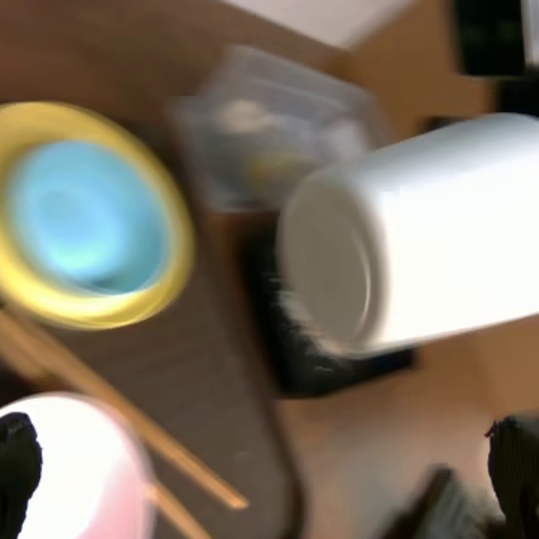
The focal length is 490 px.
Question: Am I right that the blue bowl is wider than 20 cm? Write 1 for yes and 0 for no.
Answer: 0

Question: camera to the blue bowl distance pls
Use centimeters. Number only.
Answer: 37.1

